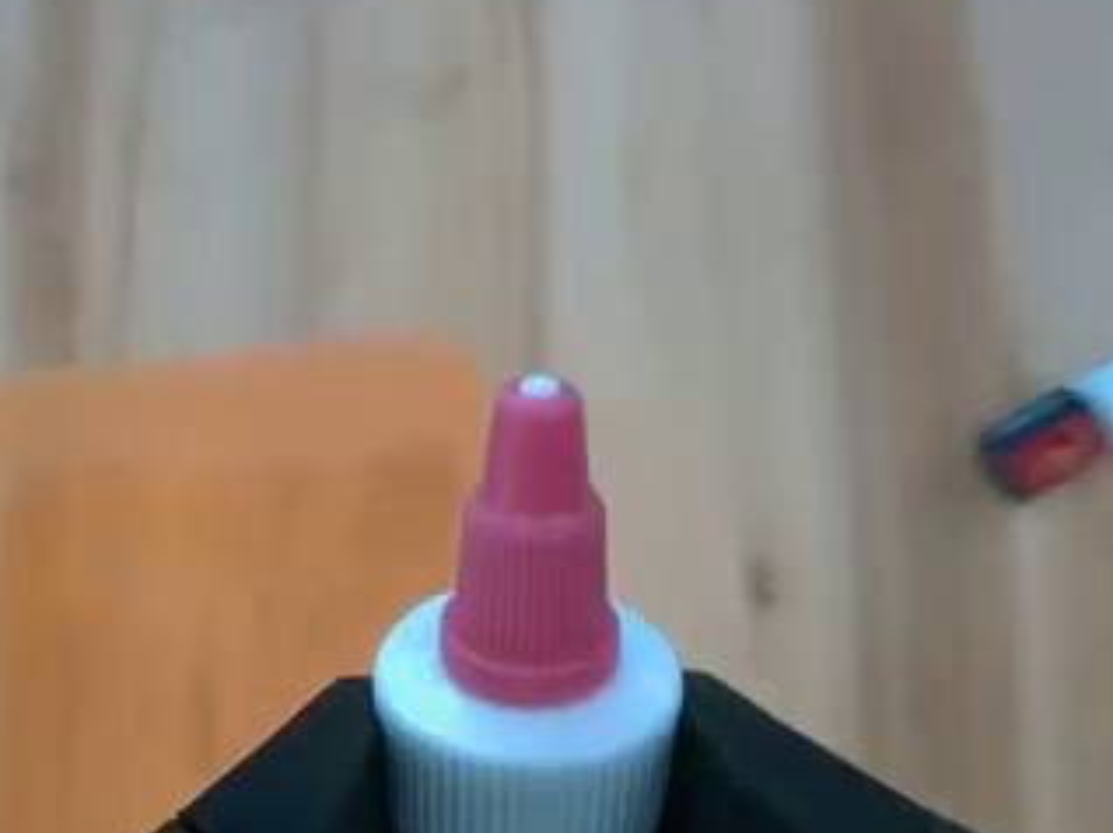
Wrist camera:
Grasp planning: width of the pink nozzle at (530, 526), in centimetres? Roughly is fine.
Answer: To grasp the pink nozzle at (530, 526), the gripper must open about 1 cm.
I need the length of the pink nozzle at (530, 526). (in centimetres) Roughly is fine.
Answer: In real life, the pink nozzle at (530, 526) is about 3 cm long.
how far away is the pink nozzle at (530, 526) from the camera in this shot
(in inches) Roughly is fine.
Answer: The pink nozzle at (530, 526) is at a depth of 3 in.
